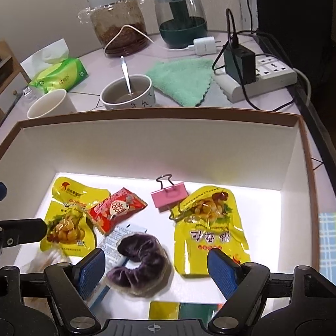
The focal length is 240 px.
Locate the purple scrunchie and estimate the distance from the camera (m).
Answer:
(144, 265), 0.216 m

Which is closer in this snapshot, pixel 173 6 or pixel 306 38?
pixel 173 6

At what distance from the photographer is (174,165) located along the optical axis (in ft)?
0.93

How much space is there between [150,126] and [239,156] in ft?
0.31

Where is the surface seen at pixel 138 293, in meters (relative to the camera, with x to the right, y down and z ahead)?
(-0.027, 0.118, 0.209)

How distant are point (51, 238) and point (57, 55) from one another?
486 millimetres

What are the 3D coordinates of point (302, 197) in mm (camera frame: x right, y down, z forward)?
(104, 20, 167)

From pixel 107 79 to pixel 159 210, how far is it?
402 mm

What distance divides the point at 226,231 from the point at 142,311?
0.12m

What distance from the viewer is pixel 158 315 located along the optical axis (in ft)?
0.67

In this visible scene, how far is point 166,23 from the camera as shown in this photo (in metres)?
0.55

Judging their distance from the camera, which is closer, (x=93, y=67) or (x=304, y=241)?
(x=304, y=241)

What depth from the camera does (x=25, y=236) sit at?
0.485 ft

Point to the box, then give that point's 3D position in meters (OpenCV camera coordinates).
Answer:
[298,163], at (0.112, -0.006, 0.189)

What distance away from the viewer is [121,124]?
251mm

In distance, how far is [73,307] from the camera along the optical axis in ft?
0.19

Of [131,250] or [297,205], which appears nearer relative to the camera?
[297,205]

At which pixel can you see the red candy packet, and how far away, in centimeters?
(117, 210), 27.8 centimeters

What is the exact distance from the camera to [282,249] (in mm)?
214

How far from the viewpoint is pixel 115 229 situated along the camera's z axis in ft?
0.91
